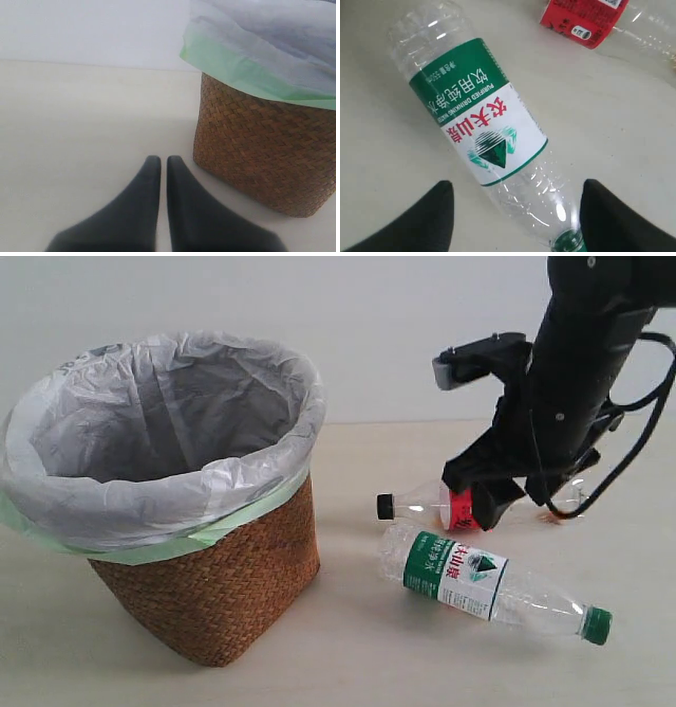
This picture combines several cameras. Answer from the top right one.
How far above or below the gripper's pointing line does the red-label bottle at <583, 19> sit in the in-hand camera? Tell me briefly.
Move 72 millimeters up.
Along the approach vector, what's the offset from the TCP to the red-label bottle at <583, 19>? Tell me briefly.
93 millimeters or so.
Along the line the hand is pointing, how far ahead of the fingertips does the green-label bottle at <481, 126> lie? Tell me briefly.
Roughly 69 millimeters ahead of the tips.
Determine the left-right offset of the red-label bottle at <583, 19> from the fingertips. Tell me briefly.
Around 43 millimeters right.
